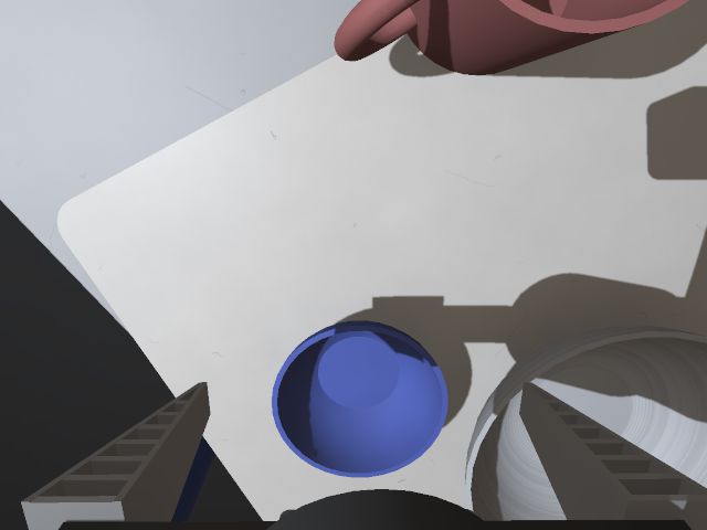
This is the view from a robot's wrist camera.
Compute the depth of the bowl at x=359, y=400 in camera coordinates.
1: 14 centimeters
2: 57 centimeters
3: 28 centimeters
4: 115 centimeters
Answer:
3
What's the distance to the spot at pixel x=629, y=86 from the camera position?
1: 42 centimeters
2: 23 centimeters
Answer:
2
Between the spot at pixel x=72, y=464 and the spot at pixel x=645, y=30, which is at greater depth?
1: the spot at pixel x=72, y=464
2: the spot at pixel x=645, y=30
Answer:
1
